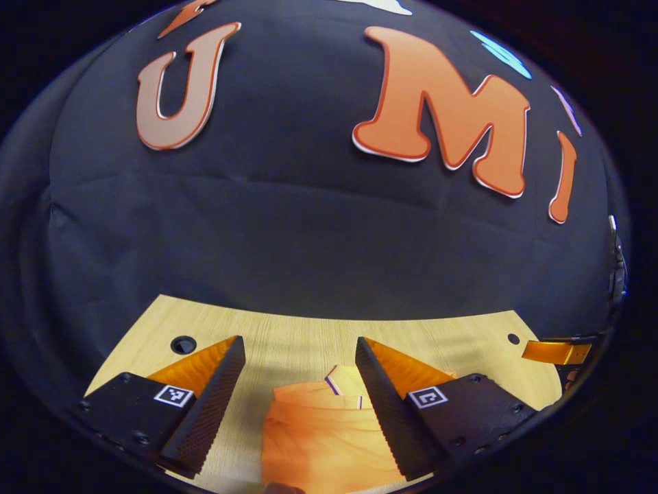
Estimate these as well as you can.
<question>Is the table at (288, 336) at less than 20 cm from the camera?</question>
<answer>no</answer>
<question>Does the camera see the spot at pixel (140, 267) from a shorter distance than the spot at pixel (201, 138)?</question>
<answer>no</answer>
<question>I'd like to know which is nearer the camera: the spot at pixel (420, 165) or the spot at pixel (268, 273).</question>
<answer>Between the spot at pixel (420, 165) and the spot at pixel (268, 273), the one more in the foreground is the spot at pixel (420, 165).</answer>
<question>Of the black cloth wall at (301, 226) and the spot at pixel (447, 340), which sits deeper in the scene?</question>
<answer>Ranking the black cloth wall at (301, 226) and the spot at pixel (447, 340) by depth, the farther comes out as the spot at pixel (447, 340).</answer>
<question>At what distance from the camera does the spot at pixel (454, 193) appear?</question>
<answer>Measured from the camera, the spot at pixel (454, 193) is 33.9 cm away.</answer>
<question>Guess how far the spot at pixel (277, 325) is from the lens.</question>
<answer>The spot at pixel (277, 325) has a depth from the camera of 44.9 cm.</answer>
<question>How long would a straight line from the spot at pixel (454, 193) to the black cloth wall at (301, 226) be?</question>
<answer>The direct distance between the spot at pixel (454, 193) and the black cloth wall at (301, 226) works out to 28.2 cm.</answer>
